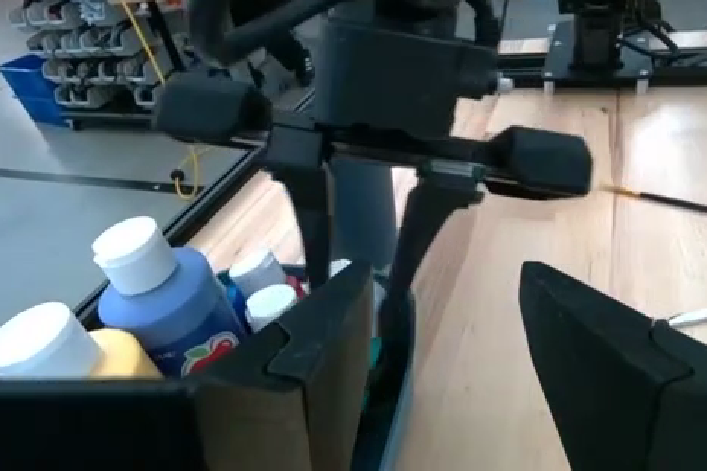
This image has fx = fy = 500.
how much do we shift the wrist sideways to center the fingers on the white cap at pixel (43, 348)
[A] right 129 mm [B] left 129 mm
[B] left 129 mm
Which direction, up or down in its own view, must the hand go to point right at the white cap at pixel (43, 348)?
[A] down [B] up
[A] down
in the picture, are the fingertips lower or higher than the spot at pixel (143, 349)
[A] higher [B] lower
[A] higher
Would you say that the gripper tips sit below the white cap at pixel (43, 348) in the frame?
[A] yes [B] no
[B] no
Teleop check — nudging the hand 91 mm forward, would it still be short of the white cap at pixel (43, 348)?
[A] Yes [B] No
[B] No
